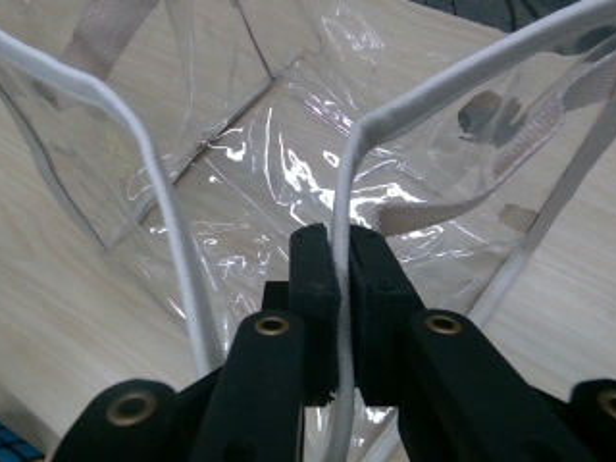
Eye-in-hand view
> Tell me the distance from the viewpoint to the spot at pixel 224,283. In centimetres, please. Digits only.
29.8
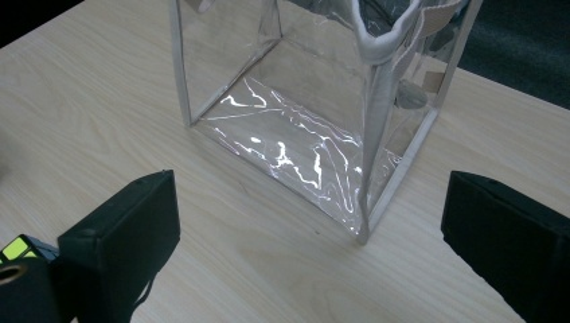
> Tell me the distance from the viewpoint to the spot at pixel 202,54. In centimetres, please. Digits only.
42.4
